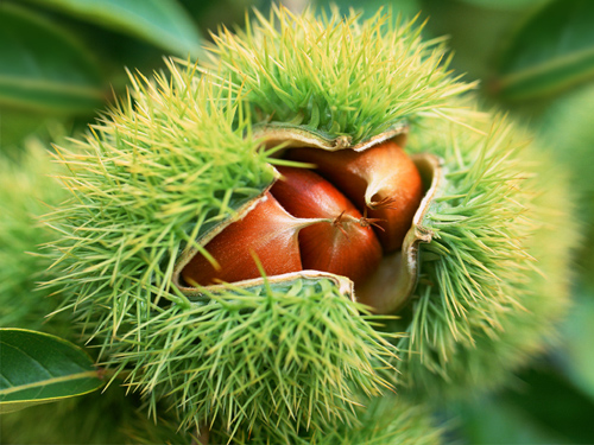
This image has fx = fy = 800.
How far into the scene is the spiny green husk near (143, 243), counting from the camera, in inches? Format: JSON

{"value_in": 4.5}

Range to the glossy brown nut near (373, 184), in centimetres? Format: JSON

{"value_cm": 12.7}

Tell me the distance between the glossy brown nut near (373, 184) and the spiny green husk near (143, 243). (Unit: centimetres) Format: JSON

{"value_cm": 3.8}

